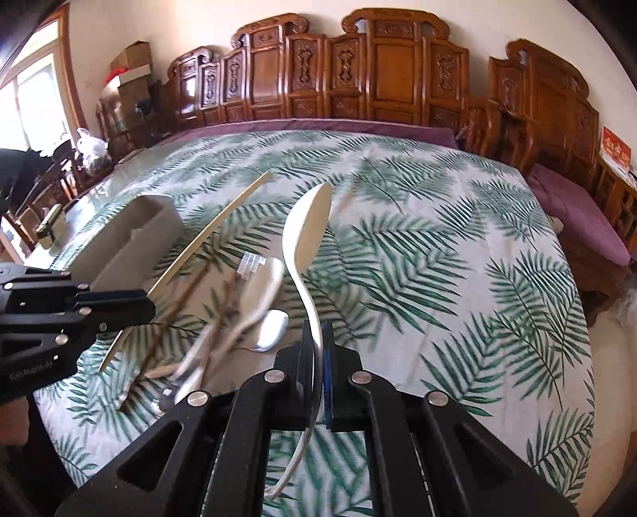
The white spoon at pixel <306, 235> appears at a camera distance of 13.8 centimetres.
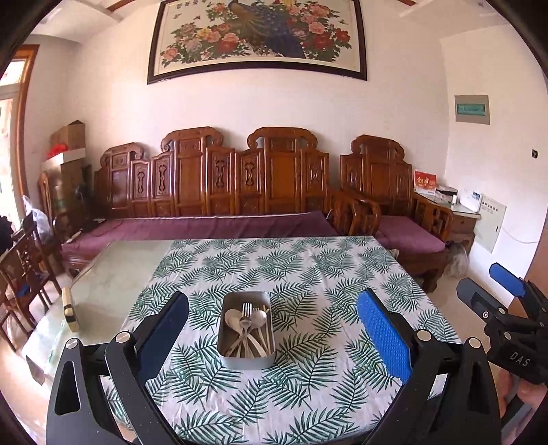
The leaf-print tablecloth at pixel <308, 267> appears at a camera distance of 73.2 centimetres.
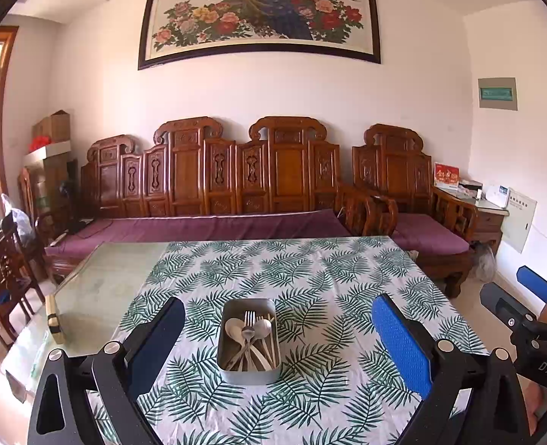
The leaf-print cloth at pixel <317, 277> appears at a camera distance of 69.2 centimetres.
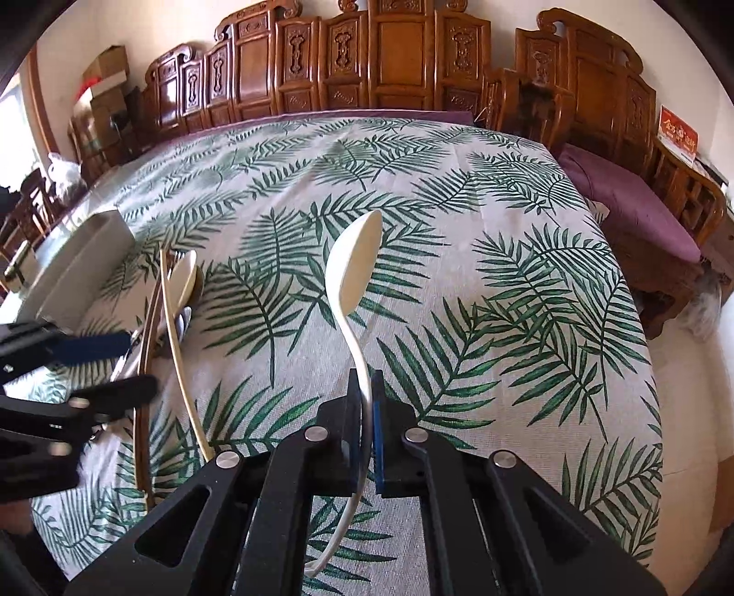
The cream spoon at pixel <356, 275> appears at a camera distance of 13.8 centimetres.
